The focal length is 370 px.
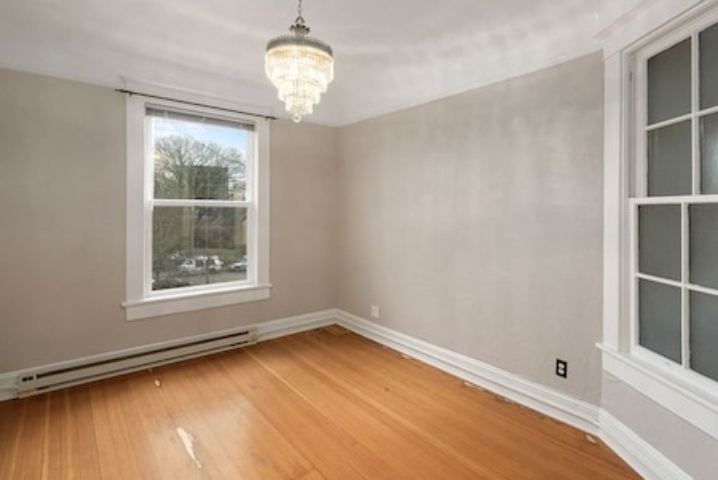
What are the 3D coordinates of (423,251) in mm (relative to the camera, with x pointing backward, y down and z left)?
(-3437, 83, -609)

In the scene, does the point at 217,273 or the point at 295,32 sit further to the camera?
the point at 217,273

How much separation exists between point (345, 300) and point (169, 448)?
2.36m

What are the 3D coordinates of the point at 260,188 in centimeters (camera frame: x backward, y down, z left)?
(-386, -55, 100)

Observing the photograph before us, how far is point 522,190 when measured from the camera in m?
2.64

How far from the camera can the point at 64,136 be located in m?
2.86

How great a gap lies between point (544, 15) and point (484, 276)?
6.11 feet

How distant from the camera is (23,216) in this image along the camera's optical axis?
2768 millimetres

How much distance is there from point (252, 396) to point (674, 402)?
8.26ft

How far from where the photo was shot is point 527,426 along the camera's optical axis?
8.02ft

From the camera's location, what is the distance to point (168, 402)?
2771 mm

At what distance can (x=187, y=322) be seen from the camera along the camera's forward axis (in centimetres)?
351

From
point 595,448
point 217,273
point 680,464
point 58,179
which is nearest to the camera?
point 680,464

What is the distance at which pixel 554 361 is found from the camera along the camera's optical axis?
2.53 metres

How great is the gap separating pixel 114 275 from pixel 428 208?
8.86 feet

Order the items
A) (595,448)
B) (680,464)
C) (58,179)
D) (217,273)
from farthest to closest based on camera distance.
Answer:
(217,273) → (58,179) → (595,448) → (680,464)

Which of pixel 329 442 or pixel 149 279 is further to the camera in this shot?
pixel 149 279

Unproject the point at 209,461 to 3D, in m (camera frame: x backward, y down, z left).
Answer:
(-2.15, 1.18, 0.80)

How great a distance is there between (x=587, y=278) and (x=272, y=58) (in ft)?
7.39

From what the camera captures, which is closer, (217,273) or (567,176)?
(567,176)

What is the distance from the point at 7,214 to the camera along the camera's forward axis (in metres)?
2.71

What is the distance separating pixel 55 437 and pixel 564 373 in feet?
10.3

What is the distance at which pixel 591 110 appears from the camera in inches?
87.1
